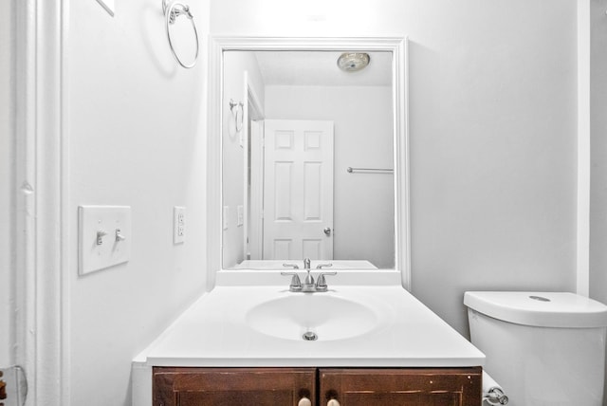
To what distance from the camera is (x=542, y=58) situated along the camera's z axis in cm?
115

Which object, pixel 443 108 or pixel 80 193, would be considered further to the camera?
pixel 443 108

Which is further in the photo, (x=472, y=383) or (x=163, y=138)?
(x=163, y=138)

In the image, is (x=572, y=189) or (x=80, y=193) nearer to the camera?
(x=80, y=193)

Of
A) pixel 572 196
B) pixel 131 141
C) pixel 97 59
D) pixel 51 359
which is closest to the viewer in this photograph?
pixel 51 359

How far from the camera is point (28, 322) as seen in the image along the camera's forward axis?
0.42 metres

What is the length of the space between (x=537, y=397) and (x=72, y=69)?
1.41 meters

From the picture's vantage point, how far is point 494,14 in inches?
45.3

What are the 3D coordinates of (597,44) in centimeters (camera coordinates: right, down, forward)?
(109, -59, 113)

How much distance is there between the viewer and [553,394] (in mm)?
924

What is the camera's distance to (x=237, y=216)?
3.92 feet

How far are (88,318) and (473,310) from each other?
1131mm

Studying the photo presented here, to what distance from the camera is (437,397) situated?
619mm

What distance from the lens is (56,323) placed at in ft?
1.44

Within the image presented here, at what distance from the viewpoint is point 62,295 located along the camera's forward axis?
1.46 ft

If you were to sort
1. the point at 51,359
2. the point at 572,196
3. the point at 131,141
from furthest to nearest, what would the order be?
the point at 572,196 → the point at 131,141 → the point at 51,359

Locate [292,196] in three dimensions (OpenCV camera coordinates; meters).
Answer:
(-0.04, -0.02, 1.17)

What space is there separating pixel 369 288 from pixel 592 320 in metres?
0.66

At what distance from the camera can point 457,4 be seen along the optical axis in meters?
1.15

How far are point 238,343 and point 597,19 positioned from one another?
1644mm

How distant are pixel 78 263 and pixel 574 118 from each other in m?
1.58

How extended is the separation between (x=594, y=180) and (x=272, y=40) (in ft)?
4.23

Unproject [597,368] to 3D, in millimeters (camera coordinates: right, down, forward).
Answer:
(894, 504, 929)
